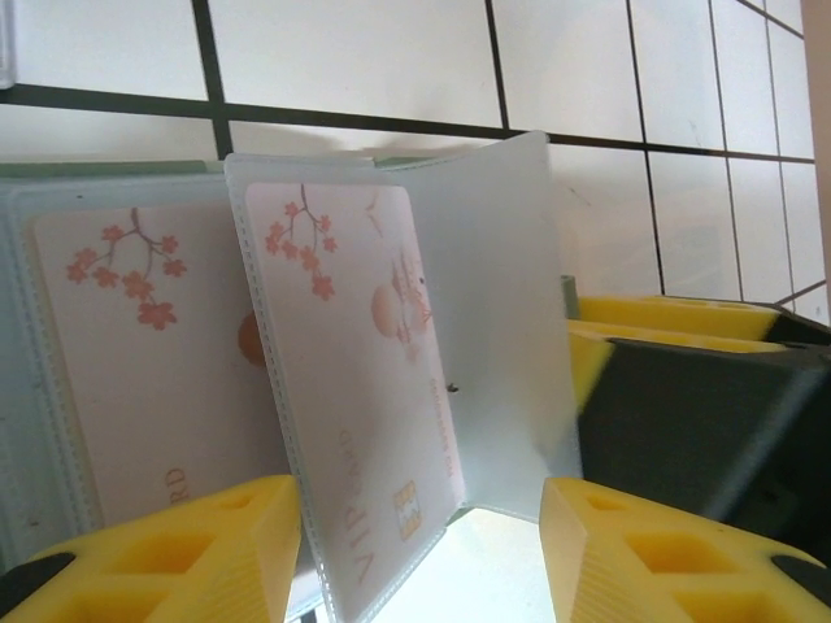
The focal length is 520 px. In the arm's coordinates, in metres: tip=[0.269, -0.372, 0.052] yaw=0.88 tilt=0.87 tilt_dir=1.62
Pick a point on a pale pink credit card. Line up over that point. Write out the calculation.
Pale pink credit card: at (349, 377)
Spot straight below the gripper: (369, 484)
Gap right in the image ≈ -0.004 m
Gap up in the image ≈ 0.022 m
Image right, in the arm's axes = (cos(yaw), sin(yaw)) = (cos(0.88), sin(0.88)) = (0.637, 0.771)
Image up, in the arm's axes = (-sin(yaw), cos(yaw)) = (-0.771, 0.637)
Move = gap right × image right + gap up × image up = -0.004 × (0.637, 0.771) + 0.022 × (-0.771, 0.637) = (-0.020, 0.011) m
New position = tip + move = (0.269, -0.372) + (-0.020, 0.011) = (0.249, -0.361) m
Distance to move = √((-0.020)² + 0.011²) = 0.023 m
Lined up to begin with (within 0.02 m)? 0.023 ≥ 0.02, so no
